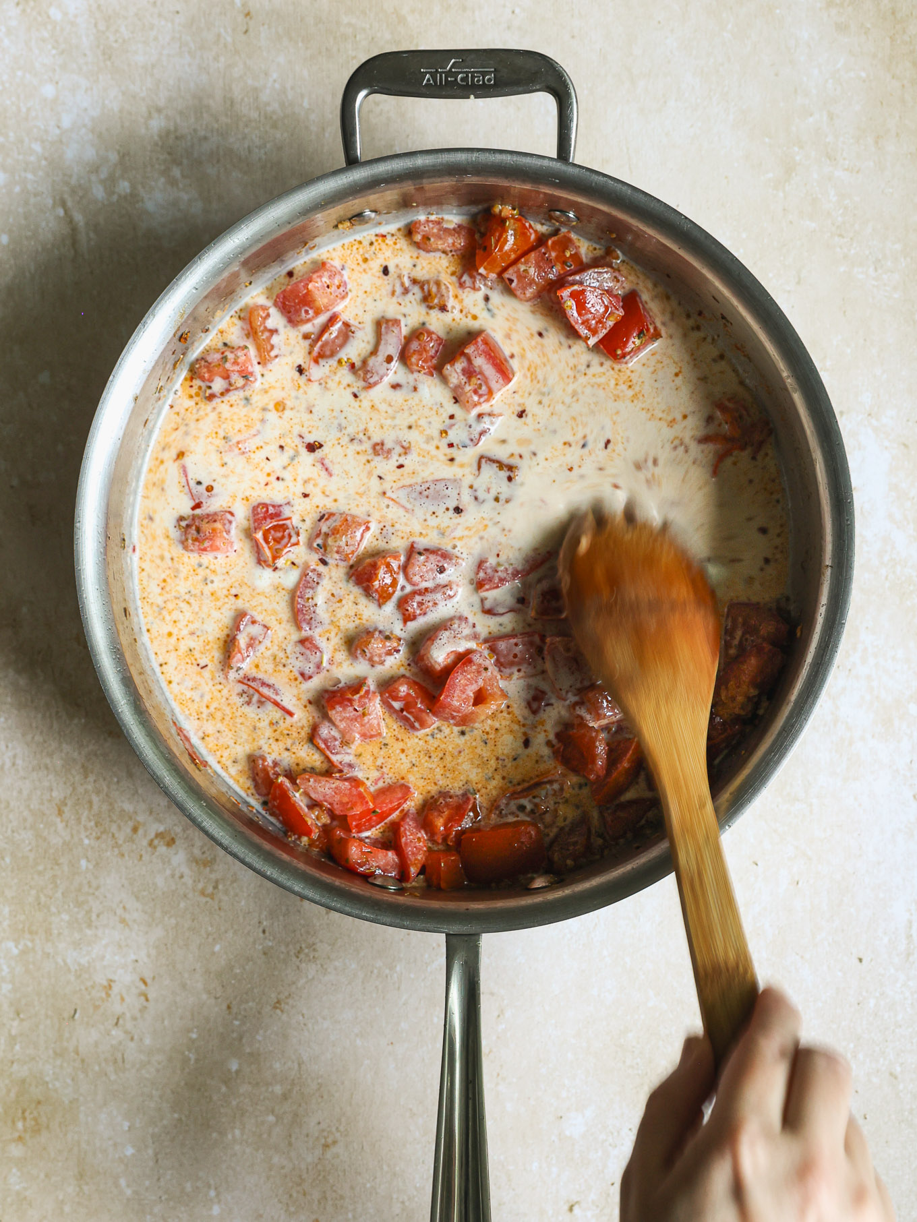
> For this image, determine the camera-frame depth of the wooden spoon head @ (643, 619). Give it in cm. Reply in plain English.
Looks like 46.5 cm.
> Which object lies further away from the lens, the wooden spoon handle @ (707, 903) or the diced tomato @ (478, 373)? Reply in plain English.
The diced tomato is deeper.
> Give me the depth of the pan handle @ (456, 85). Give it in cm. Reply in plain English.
I'd say 45.4 cm.
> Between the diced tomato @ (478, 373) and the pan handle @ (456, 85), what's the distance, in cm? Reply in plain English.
Best guess: 10.7 cm.
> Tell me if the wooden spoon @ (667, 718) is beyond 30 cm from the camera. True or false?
true
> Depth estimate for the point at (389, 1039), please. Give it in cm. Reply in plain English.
It's 52.9 cm away.
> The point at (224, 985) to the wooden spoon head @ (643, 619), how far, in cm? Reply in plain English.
I'd say 24.0 cm.
